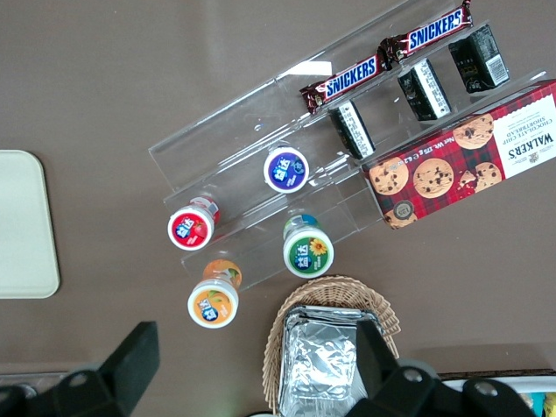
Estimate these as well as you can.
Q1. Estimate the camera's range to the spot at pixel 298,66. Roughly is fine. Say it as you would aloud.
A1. Twenty-one inches

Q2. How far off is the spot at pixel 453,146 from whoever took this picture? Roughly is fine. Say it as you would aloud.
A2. Fifteen inches

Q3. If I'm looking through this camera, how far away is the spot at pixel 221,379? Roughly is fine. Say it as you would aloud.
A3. Twenty-six inches

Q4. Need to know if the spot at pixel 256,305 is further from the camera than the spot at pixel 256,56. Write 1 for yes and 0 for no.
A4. 1

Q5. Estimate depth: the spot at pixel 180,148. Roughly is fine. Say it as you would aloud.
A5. Twenty-two inches

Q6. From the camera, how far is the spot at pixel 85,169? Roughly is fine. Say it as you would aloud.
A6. Twenty-three inches

